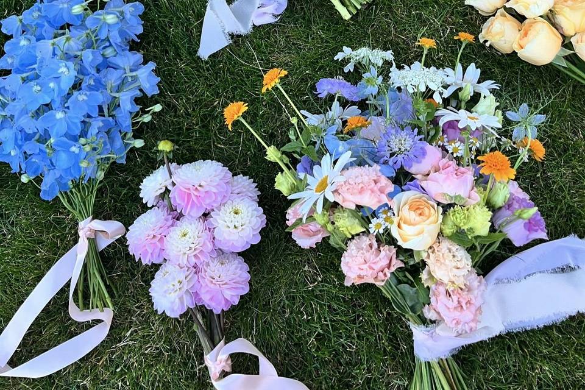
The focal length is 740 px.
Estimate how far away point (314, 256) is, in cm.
91.0
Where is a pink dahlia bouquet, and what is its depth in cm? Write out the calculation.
Location: (197, 241)
Edge pixels: (170, 142), (214, 380)
Span in the image = sqrt((214 - 170)^2 + (380 - 142)^2) = 242 px
True span ≈ 27.7 cm
Depth = focal length * true span / span in the image = 740 * 27.7 / 242 = 84.7 cm
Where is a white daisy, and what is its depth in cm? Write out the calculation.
Location: (322, 183)
Edge pixels: (300, 212), (348, 151)
Span in the image = sqrt((348 - 300)^2 + (212 - 151)^2) = 78 px
True span ≈ 7.8 cm
Depth = focal length * true span / span in the image = 740 * 7.8 / 78 = 74.0 cm
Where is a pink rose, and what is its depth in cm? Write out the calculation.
Location: (451, 184)
Edge pixels: (419, 180), (478, 195)
Span in the image = sqrt((478 - 419)^2 + (195 - 180)^2) = 61 px
True span ≈ 6.0 cm
Depth = focal length * true span / span in the image = 740 * 6.0 / 61 = 72.8 cm
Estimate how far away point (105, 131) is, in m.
0.89
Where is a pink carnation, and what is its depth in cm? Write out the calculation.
Location: (457, 304)
Edge pixels: (430, 319), (485, 287)
Span in the image = sqrt((485 - 430)^2 + (319 - 287)^2) = 64 px
True span ≈ 6.4 cm
Depth = focal length * true span / span in the image = 740 * 6.4 / 64 = 74.0 cm
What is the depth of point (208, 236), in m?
0.84
